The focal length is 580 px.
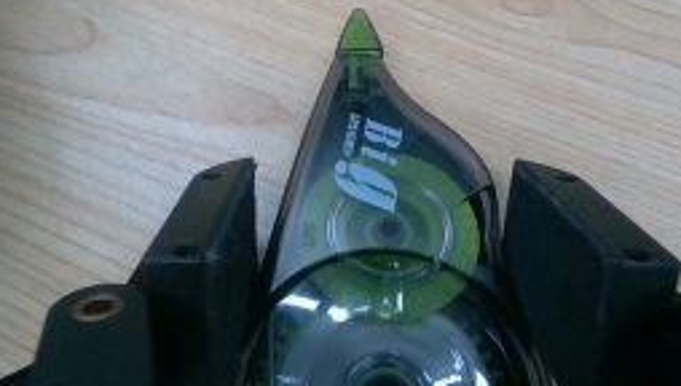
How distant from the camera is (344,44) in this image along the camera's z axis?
10.8 cm

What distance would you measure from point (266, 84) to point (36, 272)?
6.1 cm

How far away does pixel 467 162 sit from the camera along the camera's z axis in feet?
0.306

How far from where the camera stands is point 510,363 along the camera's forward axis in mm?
79

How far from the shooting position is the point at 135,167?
11.9 centimetres

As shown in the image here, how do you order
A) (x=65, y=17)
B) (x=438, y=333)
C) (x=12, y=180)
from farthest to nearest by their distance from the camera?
(x=65, y=17)
(x=12, y=180)
(x=438, y=333)

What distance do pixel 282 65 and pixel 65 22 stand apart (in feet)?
0.178

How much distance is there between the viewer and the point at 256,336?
0.268 feet

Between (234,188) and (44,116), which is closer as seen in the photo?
(234,188)

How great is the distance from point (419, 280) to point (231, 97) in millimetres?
66

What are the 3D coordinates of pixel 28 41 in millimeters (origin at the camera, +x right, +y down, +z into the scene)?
(-74, -36, 134)

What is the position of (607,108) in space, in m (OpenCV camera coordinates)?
(0.059, -0.019, 0.129)

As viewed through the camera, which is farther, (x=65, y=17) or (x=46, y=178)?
(x=65, y=17)

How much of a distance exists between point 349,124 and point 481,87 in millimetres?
50

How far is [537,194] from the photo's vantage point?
0.085 meters

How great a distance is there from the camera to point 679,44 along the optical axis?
139mm

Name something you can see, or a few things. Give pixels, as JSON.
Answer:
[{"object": "clear correction tape dispenser", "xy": [374, 301]}]

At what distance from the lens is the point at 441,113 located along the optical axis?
127mm
